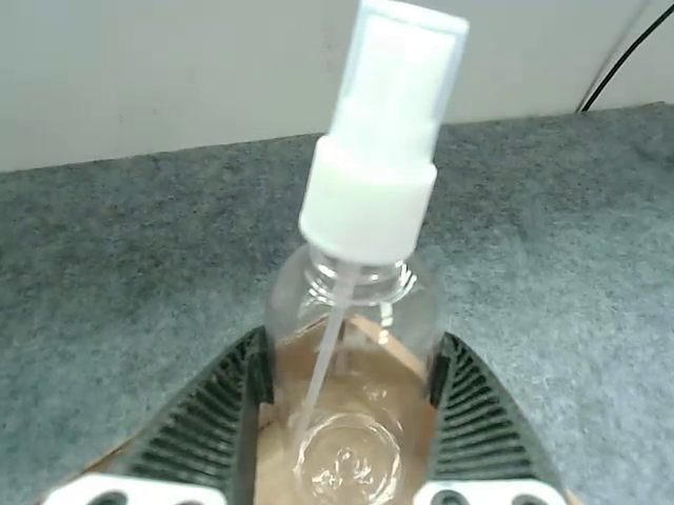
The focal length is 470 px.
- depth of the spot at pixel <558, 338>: 8.3in
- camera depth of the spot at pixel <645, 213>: 10.7in
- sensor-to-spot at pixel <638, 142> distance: 12.5in
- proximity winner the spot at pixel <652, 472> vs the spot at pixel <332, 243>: the spot at pixel <332, 243>
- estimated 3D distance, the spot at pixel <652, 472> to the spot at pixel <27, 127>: 12.4in
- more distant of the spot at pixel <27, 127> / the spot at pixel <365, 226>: the spot at pixel <27, 127>
